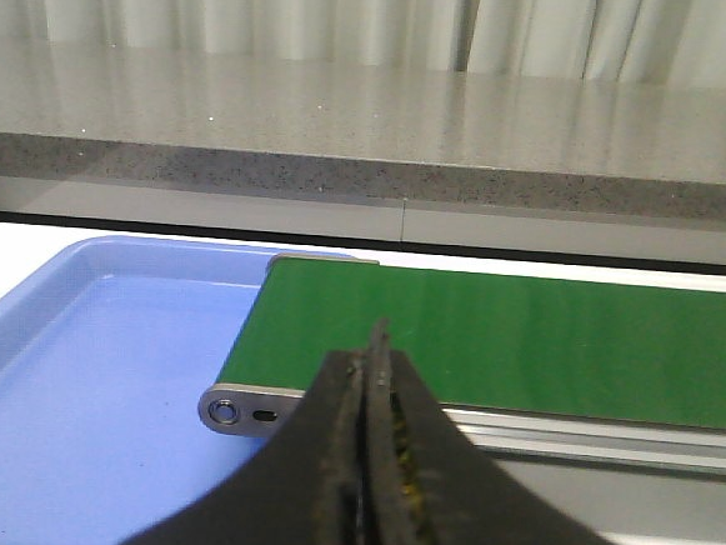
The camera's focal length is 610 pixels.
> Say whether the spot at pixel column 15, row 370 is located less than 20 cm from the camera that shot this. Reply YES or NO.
NO
